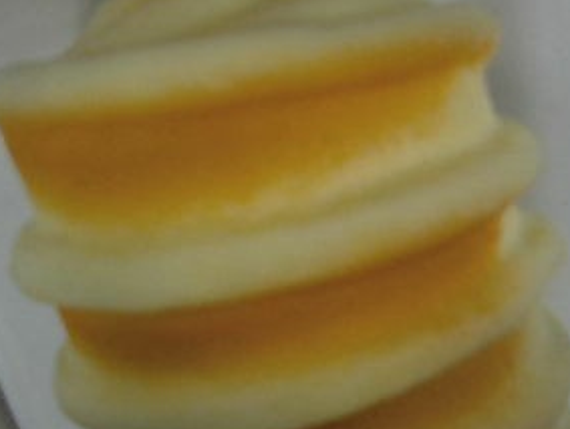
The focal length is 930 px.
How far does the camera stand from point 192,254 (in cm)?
9.4

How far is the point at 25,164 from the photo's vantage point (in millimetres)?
101

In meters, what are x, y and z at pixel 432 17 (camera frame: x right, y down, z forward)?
(0.015, -0.019, 0.092)

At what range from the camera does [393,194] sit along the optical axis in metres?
0.09

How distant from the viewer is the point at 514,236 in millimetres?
106

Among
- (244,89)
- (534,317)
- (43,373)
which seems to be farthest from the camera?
(43,373)

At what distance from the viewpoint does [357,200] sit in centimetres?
9.3

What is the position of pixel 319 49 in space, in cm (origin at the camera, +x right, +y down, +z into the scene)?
(0.3, -1.6, 8.8)

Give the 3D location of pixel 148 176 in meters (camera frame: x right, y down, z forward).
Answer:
(-0.014, -0.004, 0.094)

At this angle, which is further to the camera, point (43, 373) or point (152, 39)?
point (43, 373)

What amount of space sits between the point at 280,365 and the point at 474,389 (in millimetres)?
24

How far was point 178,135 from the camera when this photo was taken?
92 millimetres

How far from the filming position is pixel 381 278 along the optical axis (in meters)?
0.10

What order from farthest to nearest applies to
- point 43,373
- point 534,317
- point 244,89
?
point 43,373
point 534,317
point 244,89

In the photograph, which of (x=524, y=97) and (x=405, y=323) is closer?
(x=405, y=323)

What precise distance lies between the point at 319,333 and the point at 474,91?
31mm

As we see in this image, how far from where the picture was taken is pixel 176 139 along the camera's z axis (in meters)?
0.09

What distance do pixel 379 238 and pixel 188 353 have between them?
0.02 metres

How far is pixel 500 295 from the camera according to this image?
0.10 meters

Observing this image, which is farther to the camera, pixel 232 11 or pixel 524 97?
pixel 524 97

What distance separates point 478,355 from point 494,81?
4.3cm
